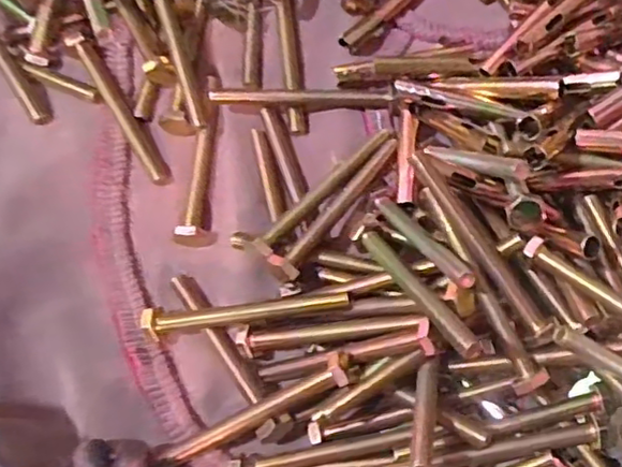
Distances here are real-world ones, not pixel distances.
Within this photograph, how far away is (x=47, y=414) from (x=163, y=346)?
0.059 meters

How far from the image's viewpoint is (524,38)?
347mm

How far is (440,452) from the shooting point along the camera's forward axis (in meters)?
0.290

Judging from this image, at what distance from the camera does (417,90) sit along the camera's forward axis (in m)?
0.368

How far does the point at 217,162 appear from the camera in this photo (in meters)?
0.399

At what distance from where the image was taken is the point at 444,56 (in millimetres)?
376

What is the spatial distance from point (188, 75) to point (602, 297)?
26.1 centimetres

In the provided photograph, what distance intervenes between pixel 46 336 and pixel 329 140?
7.16 inches

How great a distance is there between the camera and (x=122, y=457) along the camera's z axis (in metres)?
0.331

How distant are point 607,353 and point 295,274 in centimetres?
15.5

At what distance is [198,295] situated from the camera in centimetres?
37.1

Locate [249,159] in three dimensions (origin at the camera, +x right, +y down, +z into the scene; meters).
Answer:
(-0.030, -0.041, 0.395)

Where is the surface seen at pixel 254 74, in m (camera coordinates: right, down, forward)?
(-0.028, -0.093, 0.416)

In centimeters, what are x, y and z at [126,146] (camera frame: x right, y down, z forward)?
(-9.7, -4.7, 41.0)

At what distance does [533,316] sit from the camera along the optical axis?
291 mm

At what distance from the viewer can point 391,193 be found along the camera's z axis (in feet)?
1.198

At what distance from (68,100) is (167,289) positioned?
133mm
